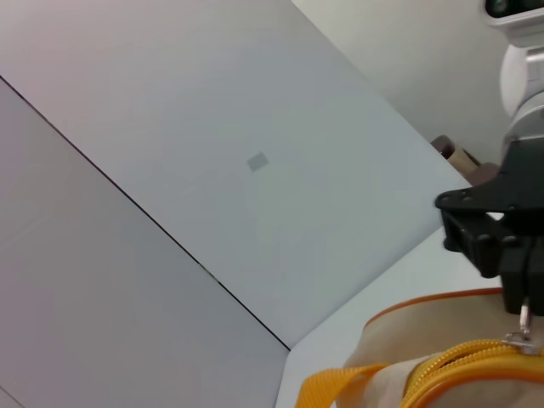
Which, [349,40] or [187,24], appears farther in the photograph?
[349,40]

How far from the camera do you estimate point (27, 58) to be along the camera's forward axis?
0.844 meters

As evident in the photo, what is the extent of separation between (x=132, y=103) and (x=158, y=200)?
163 millimetres

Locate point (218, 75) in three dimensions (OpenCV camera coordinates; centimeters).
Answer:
(-7.2, -20.1, 79.4)

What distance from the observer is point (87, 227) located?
0.751 metres

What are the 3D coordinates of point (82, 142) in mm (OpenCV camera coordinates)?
(-305, -107, 866)

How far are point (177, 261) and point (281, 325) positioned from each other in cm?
21.2

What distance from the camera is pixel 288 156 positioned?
31.86 inches

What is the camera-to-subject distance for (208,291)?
33.64 inches

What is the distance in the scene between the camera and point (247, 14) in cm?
76.1

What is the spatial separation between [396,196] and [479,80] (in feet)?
3.965

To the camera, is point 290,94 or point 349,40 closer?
point 290,94

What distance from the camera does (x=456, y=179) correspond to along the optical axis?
2.524 feet

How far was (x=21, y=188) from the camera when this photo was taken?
2.331 feet

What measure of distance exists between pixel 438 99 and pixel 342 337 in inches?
52.23

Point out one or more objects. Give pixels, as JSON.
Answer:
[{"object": "bag", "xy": [417, 335]}]

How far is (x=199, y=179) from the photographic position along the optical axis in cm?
84.8
